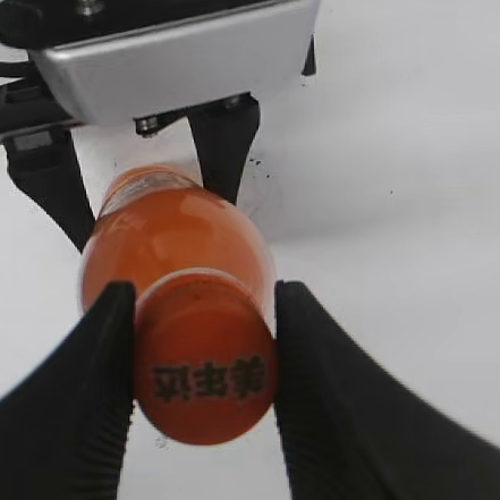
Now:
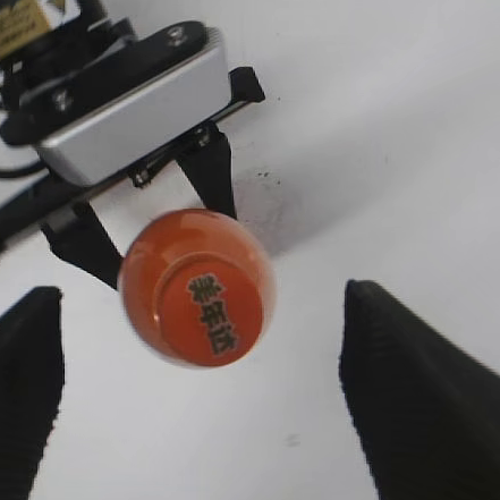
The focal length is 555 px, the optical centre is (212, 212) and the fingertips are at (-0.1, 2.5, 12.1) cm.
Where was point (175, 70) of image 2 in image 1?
[248, 11]
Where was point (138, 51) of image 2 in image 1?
out of view
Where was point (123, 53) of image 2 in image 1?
out of view
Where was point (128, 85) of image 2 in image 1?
[182, 12]
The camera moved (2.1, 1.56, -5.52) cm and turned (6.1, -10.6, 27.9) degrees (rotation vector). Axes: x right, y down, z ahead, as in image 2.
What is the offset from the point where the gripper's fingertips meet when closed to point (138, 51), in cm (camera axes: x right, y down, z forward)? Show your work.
Match in image 1: out of view, so can't triangulate
Estimated depth ≈ 20.7 cm
Right of the camera = (x - centre x) * depth / focal length = (138 - 212) * 20.7 / 555 = -2.8 cm
Down from the camera = (y - centre y) * depth / focal length = (51 - 212) * 20.7 / 555 = -6.0 cm
From the fingertips = (right, down, depth) - fingertips = (-2.8, -6.0, 20.7) - (-0.1, 2.5, 12.1) = (-2.7, -8.5, 8.6) cm
If I closed now, would that point be between the fingertips? no
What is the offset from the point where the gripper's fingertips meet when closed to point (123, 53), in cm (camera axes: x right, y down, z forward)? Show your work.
Match in image 1: out of view, so can't triangulate
Estimated depth ≈ 21.0 cm
Right of the camera = (x - centre x) * depth / focal length = (123 - 212) * 21.0 / 555 = -3.4 cm
Down from the camera = (y - centre y) * depth / focal length = (53 - 212) * 21.0 / 555 = -6.0 cm
From the fingertips = (right, down, depth) - fingertips = (-3.4, -6.0, 21.0) - (-0.1, 2.5, 12.1) = (-3.3, -8.5, 8.9) cm
If I closed now, would that point be between the fingertips? no
